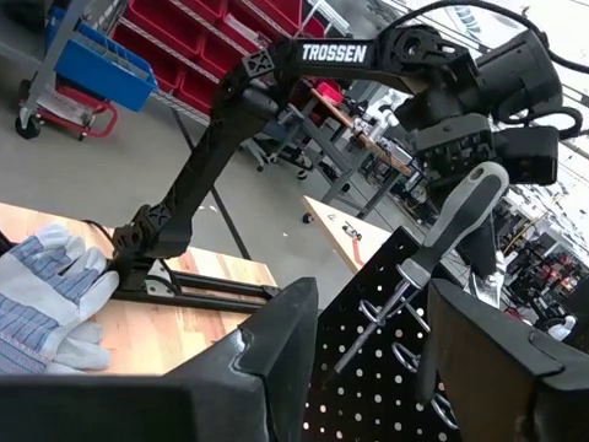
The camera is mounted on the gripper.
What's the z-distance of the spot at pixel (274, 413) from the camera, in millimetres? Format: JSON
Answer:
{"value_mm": 65}
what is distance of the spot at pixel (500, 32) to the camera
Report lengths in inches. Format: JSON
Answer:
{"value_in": 167.8}
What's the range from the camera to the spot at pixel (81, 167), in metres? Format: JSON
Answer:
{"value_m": 2.338}
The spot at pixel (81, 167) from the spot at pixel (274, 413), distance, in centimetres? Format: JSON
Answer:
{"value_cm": 258.1}
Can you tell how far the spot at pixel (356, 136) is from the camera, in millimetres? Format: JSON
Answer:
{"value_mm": 3498}
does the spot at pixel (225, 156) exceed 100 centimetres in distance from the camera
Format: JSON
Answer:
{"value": false}
